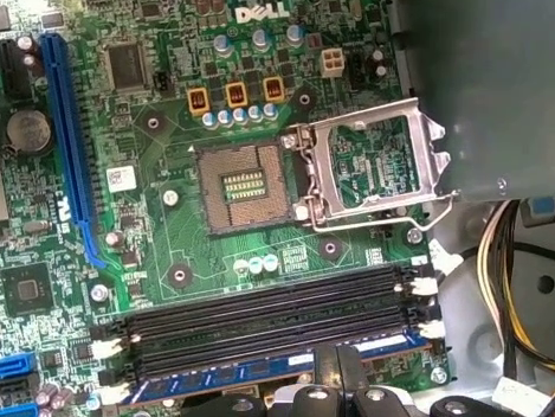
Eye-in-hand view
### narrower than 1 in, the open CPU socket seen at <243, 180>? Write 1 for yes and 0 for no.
0

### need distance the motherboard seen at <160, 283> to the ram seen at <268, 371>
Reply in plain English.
Straight line: 3 in.

